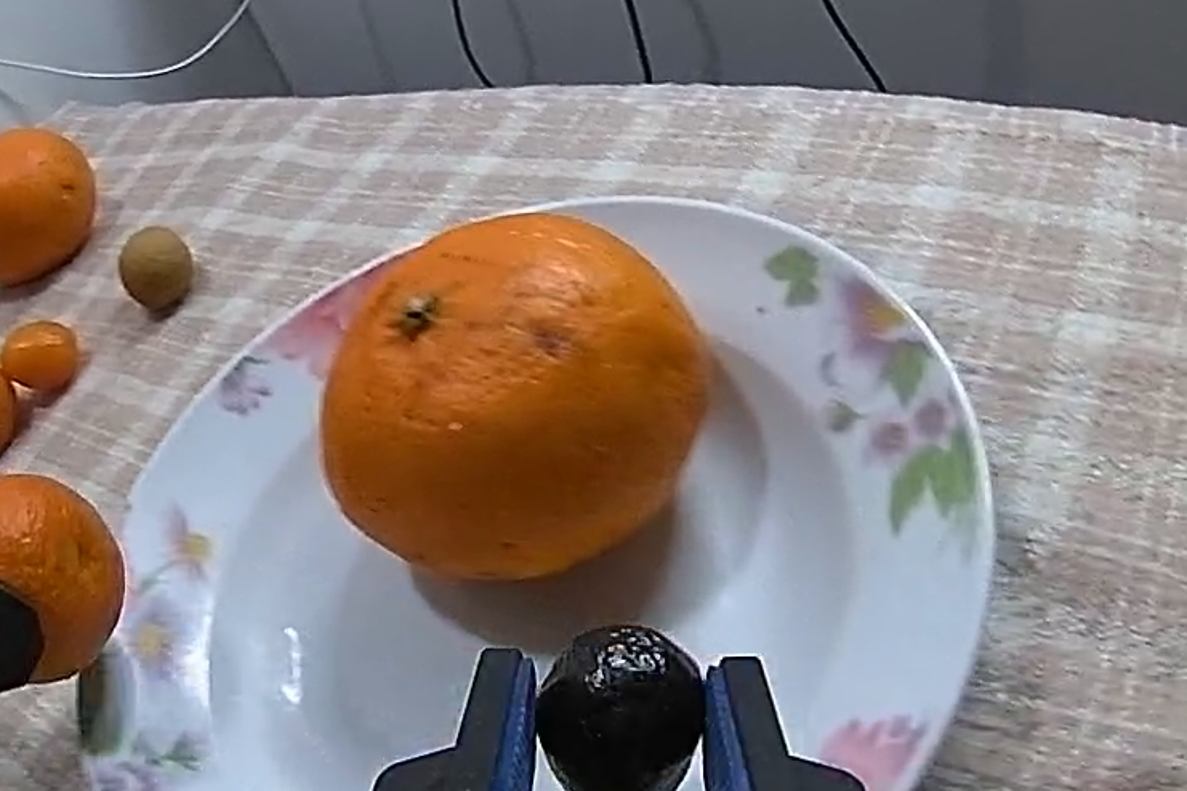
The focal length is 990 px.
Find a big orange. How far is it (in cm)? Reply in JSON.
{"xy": [18, 200], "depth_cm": 33.4}
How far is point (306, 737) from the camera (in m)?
0.184
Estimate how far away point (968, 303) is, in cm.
22.0
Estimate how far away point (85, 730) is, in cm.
16.8
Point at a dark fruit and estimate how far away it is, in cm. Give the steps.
Location: (622, 698)
Endpoints: (566, 786), (677, 647)
Span in pixels = √((677 - 566)² + (786 - 647)²) = 178 px
Actual span ≈ 2.3 cm
Depth = focal length × actual span / span in pixels = 990 × 2.3 / 178 = 12.8 cm
